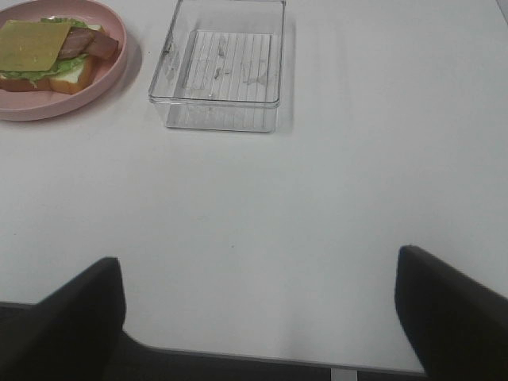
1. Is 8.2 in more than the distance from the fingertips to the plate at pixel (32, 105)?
No.
